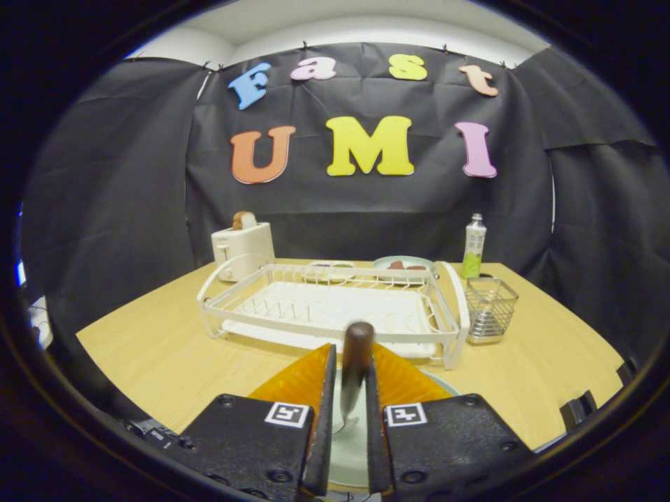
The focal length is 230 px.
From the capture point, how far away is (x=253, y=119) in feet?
2.741

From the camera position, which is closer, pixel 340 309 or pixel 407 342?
pixel 407 342

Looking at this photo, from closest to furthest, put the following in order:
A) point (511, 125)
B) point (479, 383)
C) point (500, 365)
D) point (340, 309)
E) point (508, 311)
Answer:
point (479, 383)
point (500, 365)
point (508, 311)
point (340, 309)
point (511, 125)

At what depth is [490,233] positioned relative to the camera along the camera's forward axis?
795 mm

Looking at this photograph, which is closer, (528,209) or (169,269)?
(528,209)

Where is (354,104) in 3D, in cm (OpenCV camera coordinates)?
(6.9, -73.7, 77.8)

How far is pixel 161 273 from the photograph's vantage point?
0.843 metres

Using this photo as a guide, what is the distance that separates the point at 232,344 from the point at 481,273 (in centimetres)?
72.8

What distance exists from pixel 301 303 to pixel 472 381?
373mm

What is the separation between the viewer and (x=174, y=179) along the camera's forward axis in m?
0.835

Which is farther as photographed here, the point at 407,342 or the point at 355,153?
the point at 355,153

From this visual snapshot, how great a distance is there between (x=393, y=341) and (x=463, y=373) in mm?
124

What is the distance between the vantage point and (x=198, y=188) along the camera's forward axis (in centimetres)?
91.6

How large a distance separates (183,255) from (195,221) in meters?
0.208

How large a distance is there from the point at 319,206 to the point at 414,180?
0.400 metres

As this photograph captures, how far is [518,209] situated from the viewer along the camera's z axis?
73.7cm

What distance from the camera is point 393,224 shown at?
2.853ft

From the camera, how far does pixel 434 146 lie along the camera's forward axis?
772 millimetres

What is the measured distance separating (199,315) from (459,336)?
49.1 cm

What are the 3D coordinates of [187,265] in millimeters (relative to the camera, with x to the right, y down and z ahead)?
(-771, 81, 980)

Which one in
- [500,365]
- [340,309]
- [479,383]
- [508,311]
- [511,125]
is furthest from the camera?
[511,125]

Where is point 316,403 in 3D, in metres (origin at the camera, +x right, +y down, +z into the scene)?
(-0.010, 0.075, 0.075)

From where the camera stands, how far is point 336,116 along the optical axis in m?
0.802
